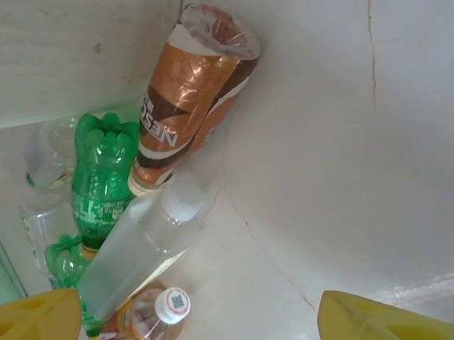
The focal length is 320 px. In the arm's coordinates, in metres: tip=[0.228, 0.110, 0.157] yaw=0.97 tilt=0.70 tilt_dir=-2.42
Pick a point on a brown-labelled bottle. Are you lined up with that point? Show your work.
Brown-labelled bottle: at (189, 104)
Spot straight below the gripper: (343, 192)
Error right in the picture ≈ -0.080 m
Error up in the picture ≈ 0.054 m
Picture right, in the arm's axes = (cos(yaw), sin(yaw)) = (cos(0.97), sin(0.97)) = (0.565, 0.825)
Picture up, in the arm's axes = (-sin(yaw), cos(yaw)) = (-0.825, 0.565)
Move = error right × picture right + error up × picture up = -0.080 × (0.565, 0.825) + 0.054 × (-0.825, 0.565) = (-0.090, -0.035) m
Target = tip + move = (0.228, 0.110) + (-0.090, -0.035) = (0.138, 0.075) m
Length of the move = √((-0.090)² + (-0.035)²) = 0.097 m
Lined up (within 0.02 m)? 0.097 ≥ 0.02, so no
